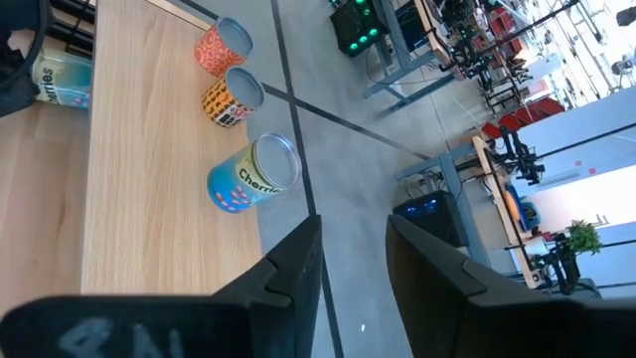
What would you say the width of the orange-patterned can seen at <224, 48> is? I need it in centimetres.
It's about 8.1 centimeters across.
